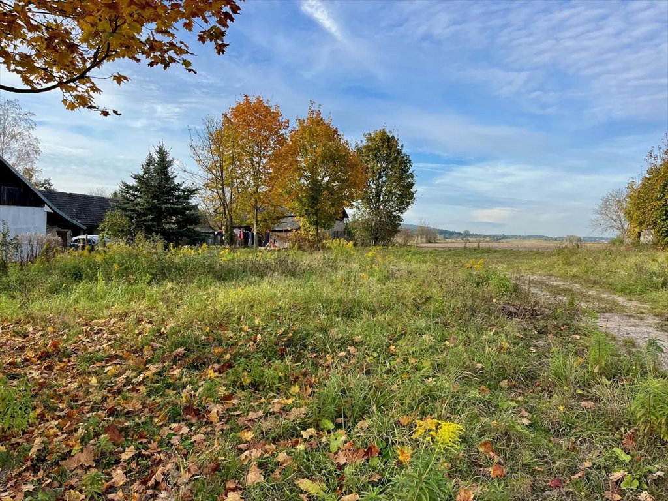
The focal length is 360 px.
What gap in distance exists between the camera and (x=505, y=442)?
262cm

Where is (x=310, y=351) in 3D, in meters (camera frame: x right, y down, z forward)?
(-0.27, 1.15, 4.11)

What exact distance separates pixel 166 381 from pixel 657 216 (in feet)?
55.8

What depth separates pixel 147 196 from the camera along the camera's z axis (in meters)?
22.9

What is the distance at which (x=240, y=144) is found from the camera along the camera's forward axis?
2142cm

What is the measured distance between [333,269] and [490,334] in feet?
15.1

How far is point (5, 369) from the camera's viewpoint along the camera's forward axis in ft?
12.7

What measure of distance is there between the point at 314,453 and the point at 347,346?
1594 mm

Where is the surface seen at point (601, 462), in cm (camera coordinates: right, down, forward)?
(182, 145, 244)

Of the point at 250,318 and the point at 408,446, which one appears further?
the point at 250,318

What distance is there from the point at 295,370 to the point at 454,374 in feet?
5.16

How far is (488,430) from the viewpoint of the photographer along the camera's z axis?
8.96 ft

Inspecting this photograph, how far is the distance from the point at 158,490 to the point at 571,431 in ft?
9.95

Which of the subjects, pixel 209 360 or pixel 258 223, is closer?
pixel 209 360

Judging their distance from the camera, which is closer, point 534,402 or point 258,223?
point 534,402

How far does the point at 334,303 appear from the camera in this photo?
529 centimetres

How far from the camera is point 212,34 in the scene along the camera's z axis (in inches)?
156

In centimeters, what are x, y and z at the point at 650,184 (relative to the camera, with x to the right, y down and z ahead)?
(1375, -285, 1557)

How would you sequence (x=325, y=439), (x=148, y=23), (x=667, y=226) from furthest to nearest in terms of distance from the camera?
1. (x=667, y=226)
2. (x=148, y=23)
3. (x=325, y=439)

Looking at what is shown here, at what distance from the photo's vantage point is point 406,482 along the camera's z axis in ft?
6.61

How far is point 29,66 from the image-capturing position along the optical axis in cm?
370

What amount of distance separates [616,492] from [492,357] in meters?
1.60

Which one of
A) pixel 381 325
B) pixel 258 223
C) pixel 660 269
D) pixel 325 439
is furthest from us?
pixel 258 223
